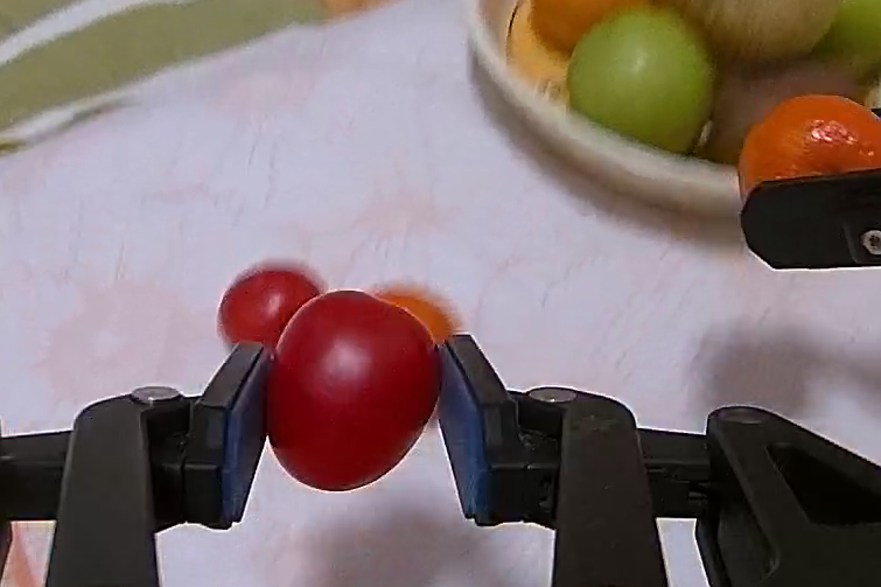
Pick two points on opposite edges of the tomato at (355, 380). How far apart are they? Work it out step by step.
Real size: about 3.4 cm
Opposite edges: (333, 491), (372, 295)
Size in pixels = sqrt((372 - 333)^2 + (491 - 295)^2) = 200 px
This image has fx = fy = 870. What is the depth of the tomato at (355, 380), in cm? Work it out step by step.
Depth = focal length * real size / size in pixels = 870 * 3.4 / 200 = 14.8 cm
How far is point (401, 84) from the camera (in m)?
0.346
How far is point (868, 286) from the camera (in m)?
0.265
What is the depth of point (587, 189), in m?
0.304
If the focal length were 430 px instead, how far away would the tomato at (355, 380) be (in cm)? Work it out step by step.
Depth = focal length * real size / size in pixels = 430 * 3.4 / 200 = 7.3 cm
